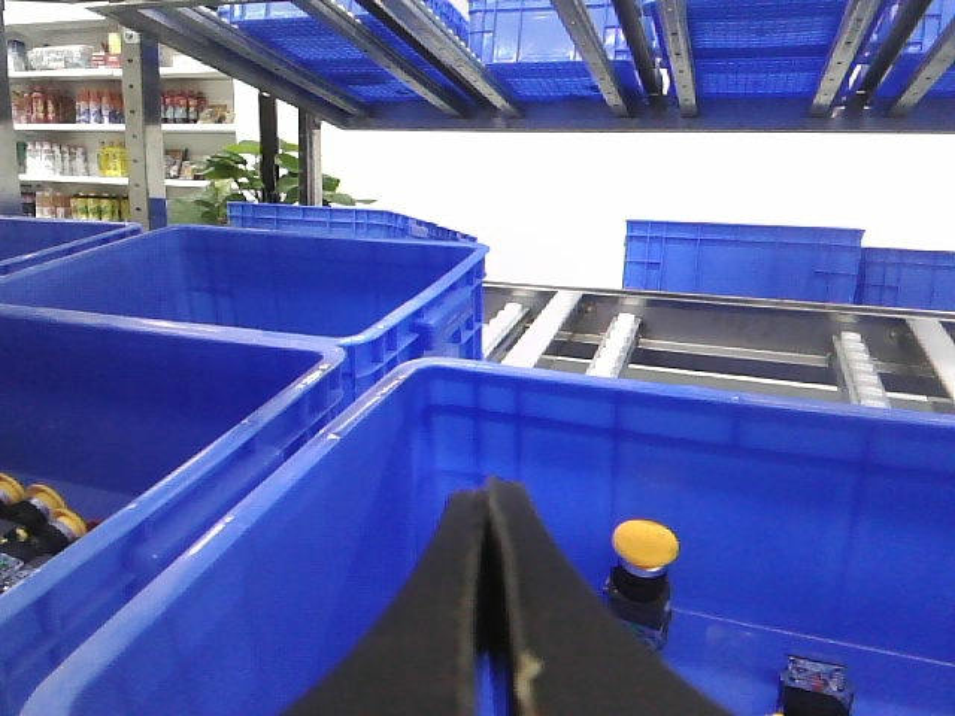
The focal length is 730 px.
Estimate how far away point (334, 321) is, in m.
0.880
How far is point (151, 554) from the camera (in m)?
0.340
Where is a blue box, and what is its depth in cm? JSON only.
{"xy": [448, 385], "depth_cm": 49.3}
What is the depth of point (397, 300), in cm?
84.2
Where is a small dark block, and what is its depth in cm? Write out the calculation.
Location: (816, 683)
Edge pixels: (781, 685), (849, 685)
Size in pixels = 849 - 781 = 68 px
Actual size: about 3.6 cm
Depth = focal length * actual size / size in pixels = 730 * 3.6 / 68 = 38.6 cm
